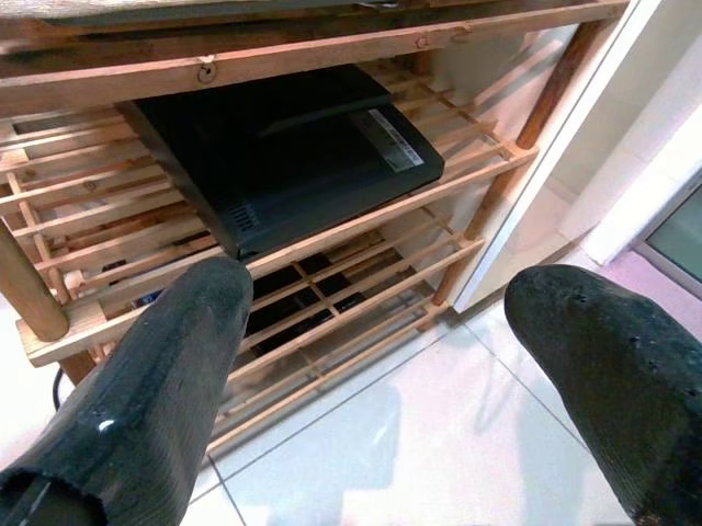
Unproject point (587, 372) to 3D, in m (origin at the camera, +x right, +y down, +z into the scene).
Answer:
(0.041, 0.020, 0.077)

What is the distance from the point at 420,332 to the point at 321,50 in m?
0.72

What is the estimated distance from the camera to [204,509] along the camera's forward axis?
665mm

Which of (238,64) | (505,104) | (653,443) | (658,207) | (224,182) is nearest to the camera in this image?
(653,443)

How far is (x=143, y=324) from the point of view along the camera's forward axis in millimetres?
69

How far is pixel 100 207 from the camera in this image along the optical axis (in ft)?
1.39

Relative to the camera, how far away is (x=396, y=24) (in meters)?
0.30

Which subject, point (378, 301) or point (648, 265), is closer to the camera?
point (378, 301)

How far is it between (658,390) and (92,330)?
0.35 meters

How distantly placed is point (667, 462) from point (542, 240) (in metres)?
0.88

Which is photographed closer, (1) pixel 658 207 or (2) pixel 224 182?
(2) pixel 224 182

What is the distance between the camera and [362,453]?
752 mm

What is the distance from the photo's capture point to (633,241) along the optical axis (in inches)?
44.48

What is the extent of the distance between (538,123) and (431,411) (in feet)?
1.73

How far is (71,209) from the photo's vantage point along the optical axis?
1.441 feet

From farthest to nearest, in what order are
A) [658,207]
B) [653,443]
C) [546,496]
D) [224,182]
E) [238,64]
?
[658,207] → [546,496] → [224,182] → [238,64] → [653,443]

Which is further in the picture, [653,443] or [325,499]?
[325,499]

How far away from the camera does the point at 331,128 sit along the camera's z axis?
46.5cm

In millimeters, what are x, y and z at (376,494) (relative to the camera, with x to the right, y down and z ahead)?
(41, 382, 714)

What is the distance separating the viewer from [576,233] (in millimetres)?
1038

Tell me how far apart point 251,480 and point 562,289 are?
73.2 cm

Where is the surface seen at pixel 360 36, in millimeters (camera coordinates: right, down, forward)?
(6, -141, 284)
